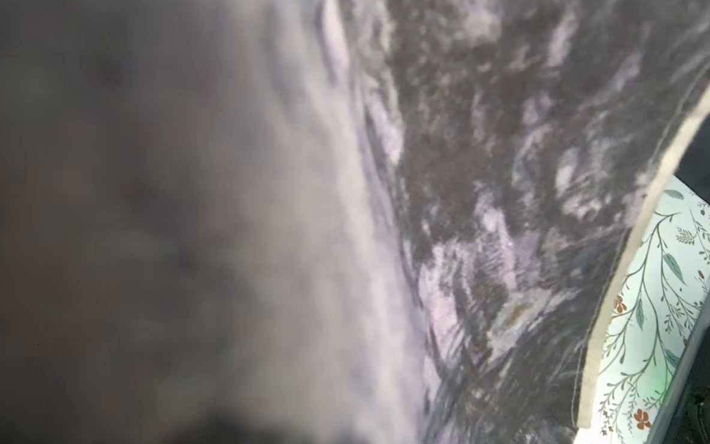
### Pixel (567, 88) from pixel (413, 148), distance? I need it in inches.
Roughly 1.0in

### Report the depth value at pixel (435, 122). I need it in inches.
Roughly 2.5in

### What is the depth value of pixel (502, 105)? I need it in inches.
Roughly 2.5in

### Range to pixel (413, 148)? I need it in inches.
Roughly 2.6in

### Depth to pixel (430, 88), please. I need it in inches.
Roughly 2.4in

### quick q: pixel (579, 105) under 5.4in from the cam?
Yes

